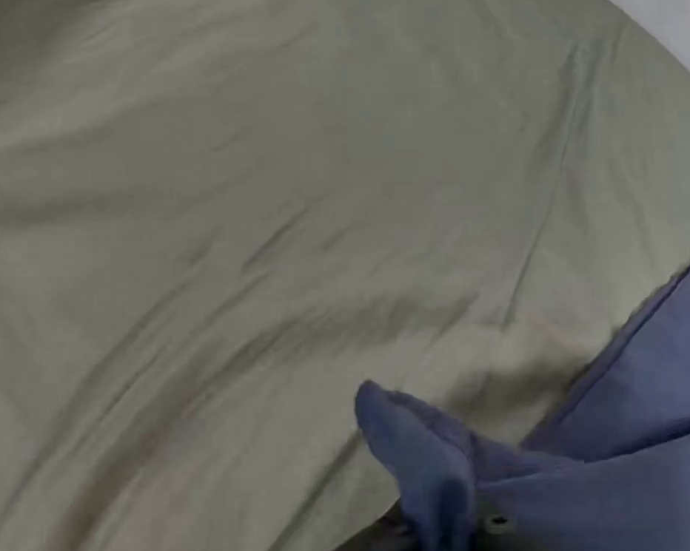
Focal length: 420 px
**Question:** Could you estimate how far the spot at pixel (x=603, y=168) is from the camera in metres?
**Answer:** Approx. 0.288 meters.

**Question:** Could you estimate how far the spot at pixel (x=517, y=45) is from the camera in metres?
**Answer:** Approx. 0.344 meters.

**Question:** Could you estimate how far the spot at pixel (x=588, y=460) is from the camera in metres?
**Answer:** Approx. 0.165 meters.

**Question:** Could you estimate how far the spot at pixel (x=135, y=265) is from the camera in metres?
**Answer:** Approx. 0.162 meters.

